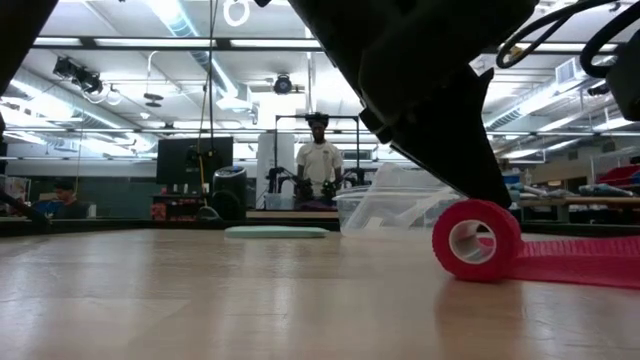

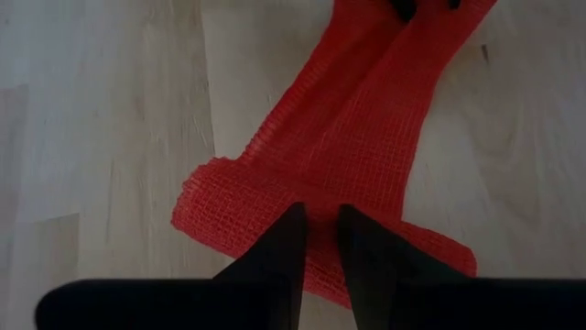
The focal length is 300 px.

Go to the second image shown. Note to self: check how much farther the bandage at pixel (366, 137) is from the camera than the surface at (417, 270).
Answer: 7.1cm.
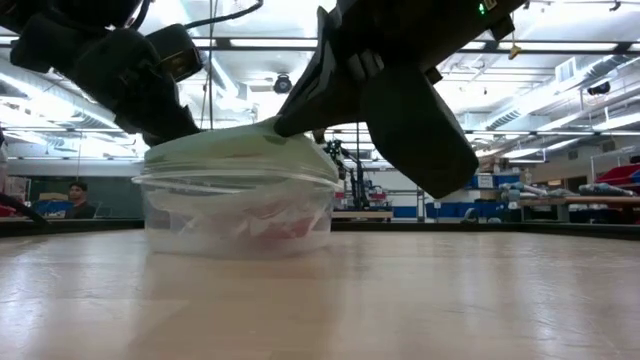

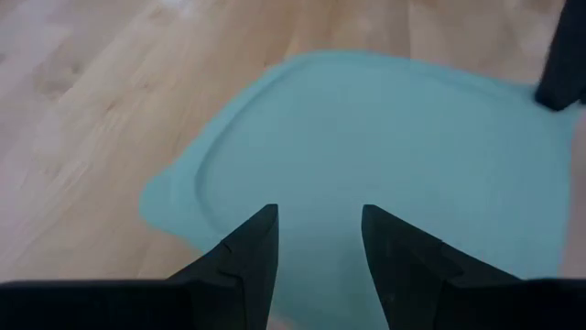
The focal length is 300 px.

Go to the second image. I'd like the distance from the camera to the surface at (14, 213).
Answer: 16.7cm.
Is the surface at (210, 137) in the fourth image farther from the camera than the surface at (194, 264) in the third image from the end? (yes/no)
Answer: Yes.
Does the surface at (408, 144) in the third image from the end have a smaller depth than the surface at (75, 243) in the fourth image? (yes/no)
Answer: Yes.
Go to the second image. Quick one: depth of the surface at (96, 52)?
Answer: 18.4cm.
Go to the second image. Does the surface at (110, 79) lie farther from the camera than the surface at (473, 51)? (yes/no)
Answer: Yes.
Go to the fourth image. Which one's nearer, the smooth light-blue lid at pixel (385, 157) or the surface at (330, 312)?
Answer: The surface at (330, 312).
